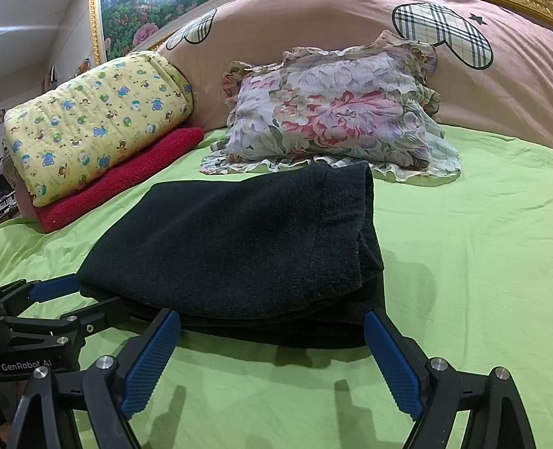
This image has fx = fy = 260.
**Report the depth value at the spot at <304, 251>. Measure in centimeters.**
roughly 14.9 cm

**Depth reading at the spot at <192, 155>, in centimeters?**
roughly 56.9 cm

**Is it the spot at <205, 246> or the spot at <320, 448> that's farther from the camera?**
the spot at <205, 246>

